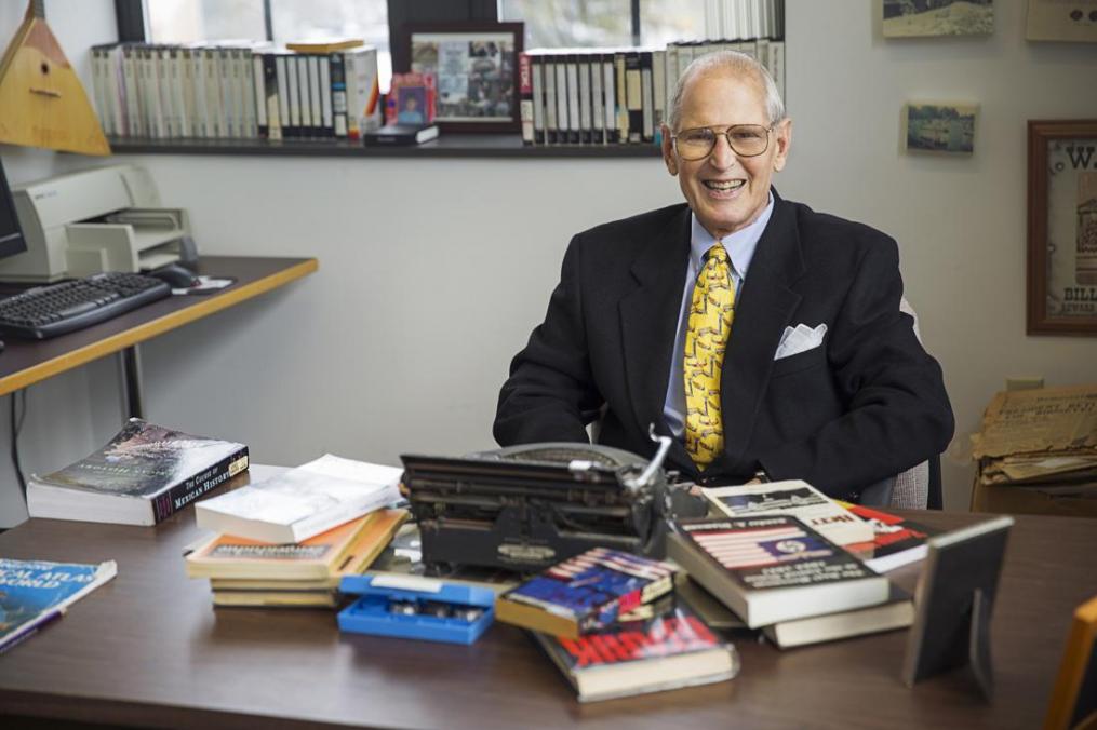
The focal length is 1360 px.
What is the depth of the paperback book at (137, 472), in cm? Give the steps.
Edge pixels: (28, 513), (248, 451)
Real span ≈ 32.7 cm
Span in pixels = √((248 − 28)² + (513 − 451)²) = 229 px
Depth = focal length × real span ÷ span in pixels = 1360 × 32.7 ÷ 229 = 194.2 cm
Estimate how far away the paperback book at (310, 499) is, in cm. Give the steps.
Edge pixels: (216, 534), (399, 468)
Real span ≈ 24.5 cm
Span in pixels = √((399 − 216)² + (534 − 468)²) = 195 px
Depth = focal length × real span ÷ span in pixels = 1360 × 24.5 ÷ 195 = 170.9 cm
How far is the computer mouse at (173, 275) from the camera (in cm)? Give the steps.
Edge pixels: (144, 272), (196, 283)
Real span ≈ 12.8 cm
Span in pixels = √((196 − 144)² + (283 − 272)²) = 53 px
Depth = focal length × real span ÷ span in pixels = 1360 × 12.8 ÷ 53 = 328.5 cm
